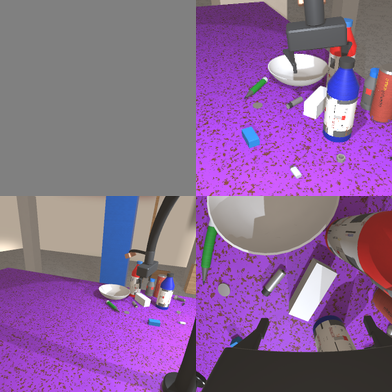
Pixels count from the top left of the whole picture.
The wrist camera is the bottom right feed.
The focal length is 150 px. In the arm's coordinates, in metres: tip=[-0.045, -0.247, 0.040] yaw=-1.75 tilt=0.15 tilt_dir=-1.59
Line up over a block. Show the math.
Block: pixel (311, 290)
Spot straight below the gripper: (308, 293)
Gap right in the picture ≈ 0.004 m
Gap up in the picture ≈ 0.006 m
Picture right, in the arm's axes = (cos(yaw), sin(yaw)) = (cos(-1.75), sin(-1.75)) = (-0.178, -0.984)
Picture up, in the arm's axes = (-sin(yaw), cos(yaw)) = (0.984, -0.178)
Move = gap right × picture right + gap up × picture up = 0.004 × (-0.178, -0.984) + 0.006 × (0.984, -0.178) = (0.005, -0.005) m
Target = tip + move = (-0.045, -0.247) + (0.005, -0.005) = (-0.040, -0.252) m
Distance to move = √(0.005² + (-0.005)²) = 0.007 m
Lined up before moving (within 0.02 m)? 0.007 < 0.02, so yes
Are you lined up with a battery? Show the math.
Battery: pixel (273, 282)
Spot straight below the gripper: (308, 293)
Gap right in the picture ≈ -0.052 m
Gap up in the picture ≈ 0.013 m
Picture right, in the arm's axes = (cos(yaw), sin(yaw)) = (cos(-1.75), sin(-1.75)) = (-0.178, -0.984)
Picture up, in the arm's axes = (-sin(yaw), cos(yaw)) = (0.984, -0.178)
Move = gap right × picture right + gap up × picture up = -0.052 × (-0.178, -0.984) + 0.013 × (0.984, -0.178) = (0.022, 0.049) m
Target = tip + move = (-0.045, -0.247) + (0.022, 0.049) = (-0.023, -0.198) m
Distance to move = √(0.022² + 0.049²) = 0.054 m
Lined up (within 0.02 m)? 0.054 ≥ 0.02, so no
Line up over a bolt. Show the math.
Bolt: pixel (391, 330)
Spot straight below the gripper: (308, 293)
Gap right in the picture ≈ 0.189 m
Gap up in the picture ≈ -0.121 m
Picture right, in the arm's axes = (cos(yaw), sin(yaw)) = (cos(-1.75), sin(-1.75)) = (-0.178, -0.984)
Picture up, in the arm's axes = (-sin(yaw), cos(yaw)) = (0.984, -0.178)
Move = gap right × picture right + gap up × picture up = 0.189 × (-0.178, -0.984) + (-0.121) × (0.984, -0.178) = (-0.153, -0.164) m
Target = tip + move = (-0.045, -0.247) + (-0.153, -0.164) = (-0.198, -0.411) m
Distance to move = √((-0.153)² + (-0.164)²) = 0.224 m
Lined up before moving (within 0.02 m)? 0.224 ≥ 0.02, so no
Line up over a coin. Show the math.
Coin: pixel (223, 289)
Spot straight below the gripper: (308, 293)
Gap right in the picture ≈ -0.147 m
Gap up in the picture ≈ 0.006 m
Picture right, in the arm's axes = (cos(yaw), sin(yaw)) = (cos(-1.75), sin(-1.75)) = (-0.178, -0.984)
Picture up, in the arm's axes = (-sin(yaw), cos(yaw)) = (0.984, -0.178)
Move = gap right × picture right + gap up × picture up = -0.147 × (-0.178, -0.984) + 0.006 × (0.984, -0.178) = (0.032, 0.144) m
Target = tip + move = (-0.045, -0.247) + (0.032, 0.144) = (-0.013, -0.103) m
Distance to move = √(0.032² + 0.144²) = 0.148 m
Lined up before moving (within 0.02 m)? 0.148 ≥ 0.02, so no
